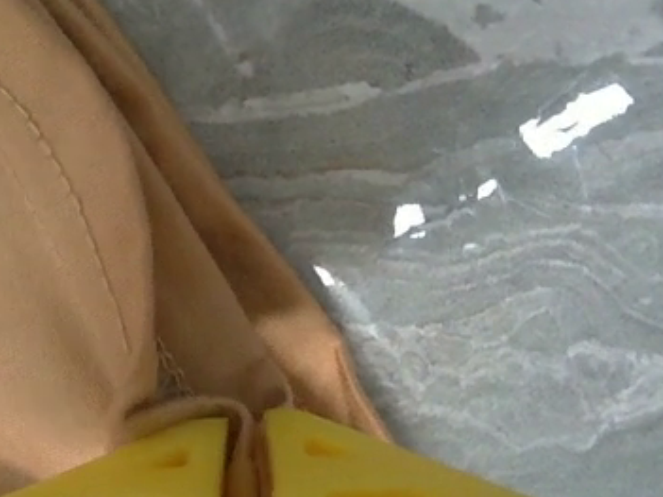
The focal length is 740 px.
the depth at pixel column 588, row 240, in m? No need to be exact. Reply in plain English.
Pixel column 588, row 240 is at a depth of 0.11 metres.
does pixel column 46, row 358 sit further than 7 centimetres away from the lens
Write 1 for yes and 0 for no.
1
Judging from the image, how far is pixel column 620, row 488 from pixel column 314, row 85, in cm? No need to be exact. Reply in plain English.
The vector from pixel column 620, row 488 to pixel column 314, row 85 has a length of 9 centimetres.
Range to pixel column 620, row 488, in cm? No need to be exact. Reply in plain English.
The estimated depth of pixel column 620, row 488 from the camera is 14 centimetres.
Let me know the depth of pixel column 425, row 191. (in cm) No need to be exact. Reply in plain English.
The estimated depth of pixel column 425, row 191 from the camera is 11 centimetres.
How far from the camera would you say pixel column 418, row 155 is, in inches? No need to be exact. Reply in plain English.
The estimated depth of pixel column 418, row 155 from the camera is 4 inches.
